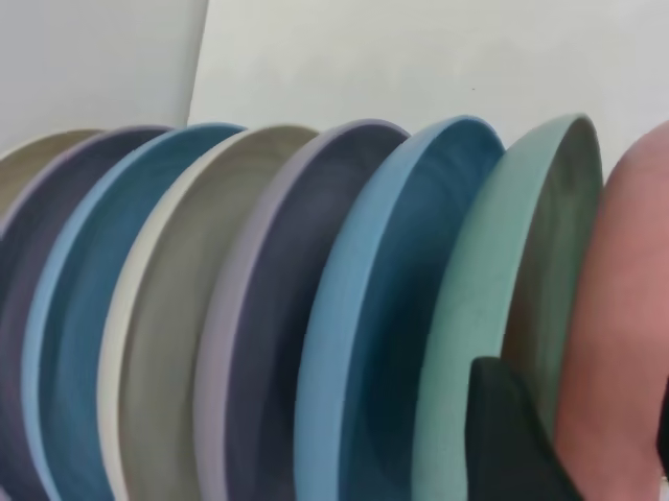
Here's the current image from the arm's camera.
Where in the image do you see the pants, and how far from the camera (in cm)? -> not in view
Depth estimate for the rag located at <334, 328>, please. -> not in the image
distance camera the green plate located at <491, 314> -> 16 cm
